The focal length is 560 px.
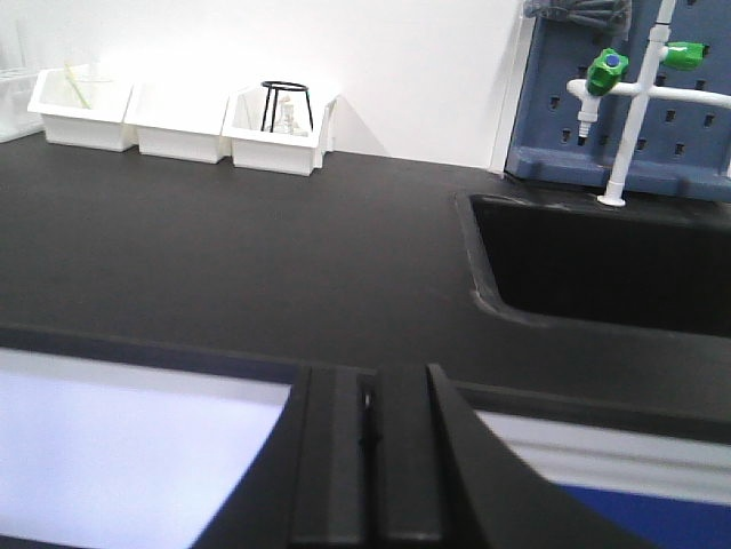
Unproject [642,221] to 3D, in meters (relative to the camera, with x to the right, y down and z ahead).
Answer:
(0.447, -0.055, 0.917)

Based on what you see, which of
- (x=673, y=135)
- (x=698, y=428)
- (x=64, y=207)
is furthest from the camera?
(x=673, y=135)

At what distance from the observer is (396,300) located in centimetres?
55.9

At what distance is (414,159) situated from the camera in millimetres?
1133

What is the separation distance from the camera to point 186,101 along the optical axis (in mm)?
1107

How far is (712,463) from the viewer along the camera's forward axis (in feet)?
1.547

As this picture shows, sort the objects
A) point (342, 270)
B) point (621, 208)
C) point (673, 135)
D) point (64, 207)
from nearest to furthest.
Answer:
point (342, 270)
point (64, 207)
point (621, 208)
point (673, 135)

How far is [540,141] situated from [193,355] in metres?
0.827

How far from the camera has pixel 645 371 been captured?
19.19 inches

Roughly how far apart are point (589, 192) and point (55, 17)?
104.7 centimetres

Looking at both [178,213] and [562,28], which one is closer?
[178,213]

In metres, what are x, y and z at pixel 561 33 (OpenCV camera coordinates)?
(0.341, -0.385, 0.988)

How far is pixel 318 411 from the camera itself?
3.98 inches

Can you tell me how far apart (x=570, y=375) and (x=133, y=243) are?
1.512 feet

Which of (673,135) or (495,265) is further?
(673,135)

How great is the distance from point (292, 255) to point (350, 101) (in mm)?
557

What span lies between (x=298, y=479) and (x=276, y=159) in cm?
87.7

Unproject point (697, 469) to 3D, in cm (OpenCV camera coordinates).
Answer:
(28.1, 18.1, 48.1)

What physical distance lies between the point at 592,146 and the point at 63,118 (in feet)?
3.029

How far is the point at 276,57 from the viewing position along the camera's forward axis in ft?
3.537

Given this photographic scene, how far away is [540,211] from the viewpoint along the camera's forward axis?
0.924 m

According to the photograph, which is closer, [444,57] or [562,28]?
[562,28]

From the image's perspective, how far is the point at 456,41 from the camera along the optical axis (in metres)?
1.041
